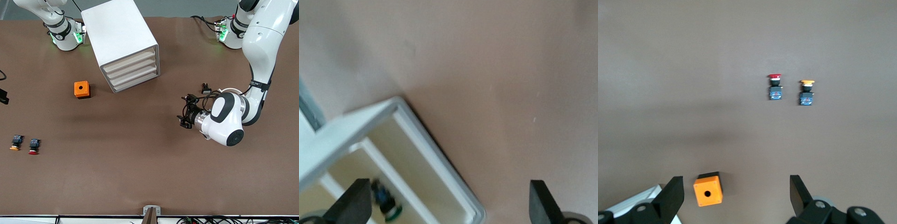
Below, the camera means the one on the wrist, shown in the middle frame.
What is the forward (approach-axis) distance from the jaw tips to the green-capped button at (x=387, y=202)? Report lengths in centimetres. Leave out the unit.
32.1
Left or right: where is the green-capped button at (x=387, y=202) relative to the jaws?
left
